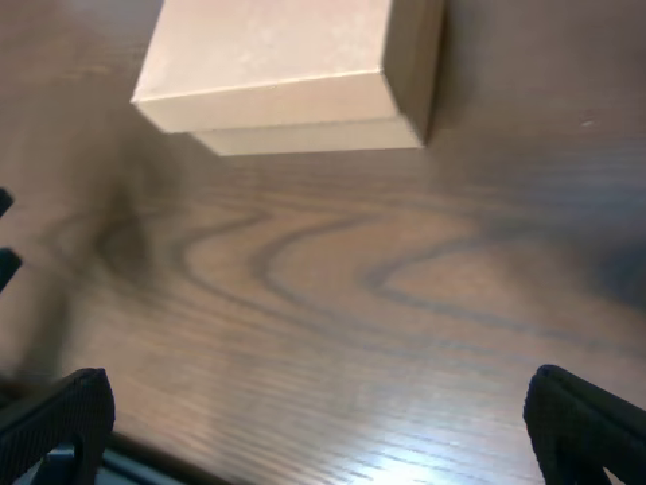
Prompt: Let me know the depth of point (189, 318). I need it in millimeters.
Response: 368 mm from the camera.

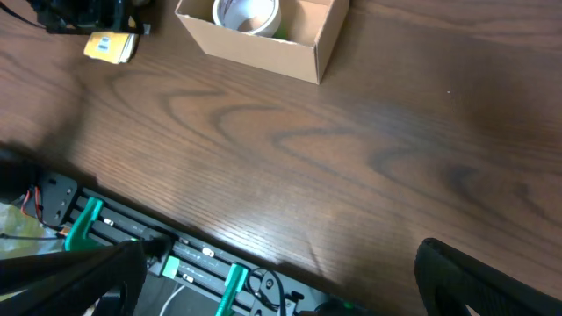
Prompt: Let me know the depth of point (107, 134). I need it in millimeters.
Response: 452 mm from the camera.

